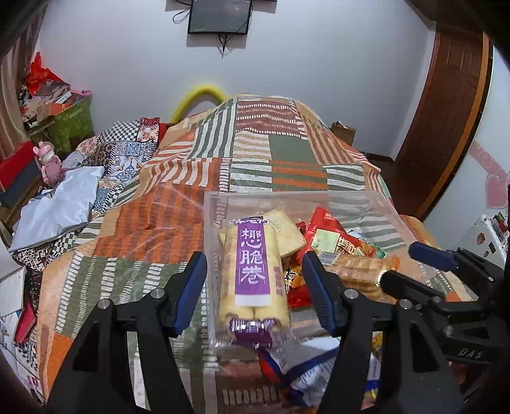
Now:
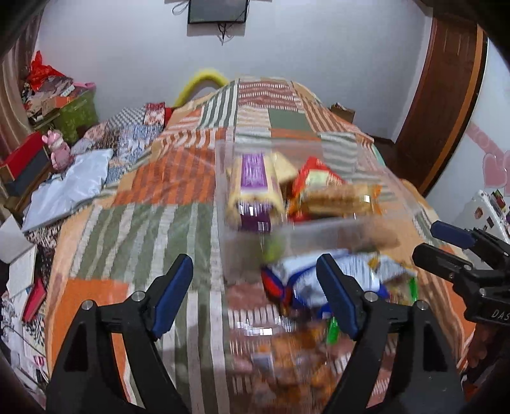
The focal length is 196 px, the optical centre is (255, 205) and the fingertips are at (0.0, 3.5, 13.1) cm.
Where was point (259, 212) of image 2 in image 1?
[258, 329]
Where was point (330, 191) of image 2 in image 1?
[342, 267]
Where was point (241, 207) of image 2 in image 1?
[236, 325]
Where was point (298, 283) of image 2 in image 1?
[298, 381]
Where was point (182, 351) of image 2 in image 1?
out of view
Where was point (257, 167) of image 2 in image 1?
[256, 247]
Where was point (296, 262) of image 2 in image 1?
[297, 354]
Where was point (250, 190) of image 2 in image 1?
[247, 297]
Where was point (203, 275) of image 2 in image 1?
[194, 353]
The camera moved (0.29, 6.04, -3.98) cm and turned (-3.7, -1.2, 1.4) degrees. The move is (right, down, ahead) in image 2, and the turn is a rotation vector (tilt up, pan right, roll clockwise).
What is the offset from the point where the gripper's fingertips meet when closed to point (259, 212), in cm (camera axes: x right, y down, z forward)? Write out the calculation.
Same point in image 1: (258, 329)
Lens distortion: too large to triangulate
Depth by eye ≈ 13.9 cm
Right of the camera = (x - centre x) * depth / focal length = (259 - 255) * 13.9 / 196 = 0.3 cm
Down from the camera = (y - centre y) * depth / focal length = (212 - 205) * 13.9 / 196 = 0.5 cm
Offset = (right, down, depth) - fingertips = (0.3, 0.5, 13.9) - (0.0, 3.5, 13.1) = (0.3, -3.0, 0.8) cm
Would closing now pinch that exact spot? no
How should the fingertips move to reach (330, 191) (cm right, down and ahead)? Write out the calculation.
Same point in image 1: (342, 267)
Lens distortion: too large to triangulate
Depth by eye ≈ 19.7 cm
Right of the camera ≈ 8.0 cm
Down from the camera ≈ -1.5 cm
Offset = (right, down, depth) - fingertips = (8.0, -1.5, 19.7) - (0.0, 3.5, 13.1) = (8.0, -5.0, 6.6) cm
Would closing now pinch that exact spot? no
